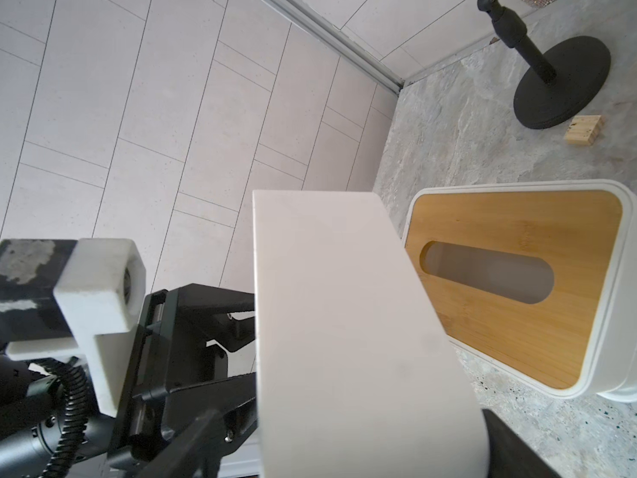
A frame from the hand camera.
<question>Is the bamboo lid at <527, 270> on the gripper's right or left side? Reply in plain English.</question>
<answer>The bamboo lid at <527, 270> is positioned to the gripper's right.</answer>
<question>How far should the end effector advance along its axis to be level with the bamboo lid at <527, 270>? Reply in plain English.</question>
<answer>Ignoring sideways offset, the bamboo lid at <527, 270> is ahead of the fingertips along the gripper's pointing direction by 11.7 centimetres.</answer>
